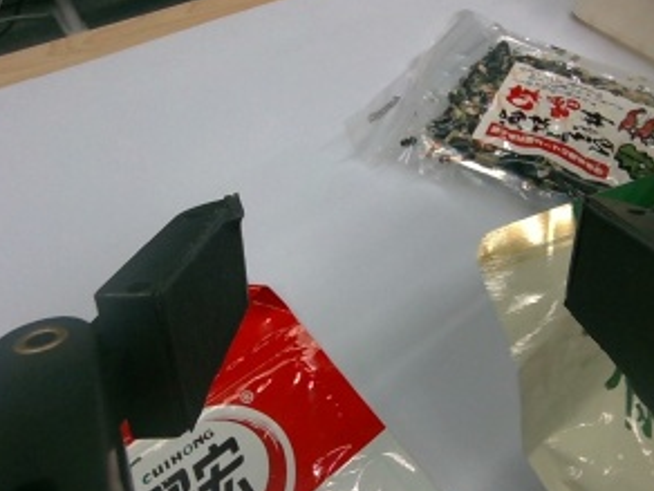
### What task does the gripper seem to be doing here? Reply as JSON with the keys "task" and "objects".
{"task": "picking up or sorting items on a table", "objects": "packaged goods"}

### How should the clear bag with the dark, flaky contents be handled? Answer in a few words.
Grip gently, without crushing it

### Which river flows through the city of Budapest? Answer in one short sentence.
The Danube flows through Budapest.

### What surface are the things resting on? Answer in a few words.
A white tabletop

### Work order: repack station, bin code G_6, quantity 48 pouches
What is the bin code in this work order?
The bin code is G_6.

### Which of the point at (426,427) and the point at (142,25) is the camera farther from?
The point at (142,25).

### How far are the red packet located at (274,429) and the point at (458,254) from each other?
Around 13.2 cm.

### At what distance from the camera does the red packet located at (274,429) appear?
Around 20.6 cm.

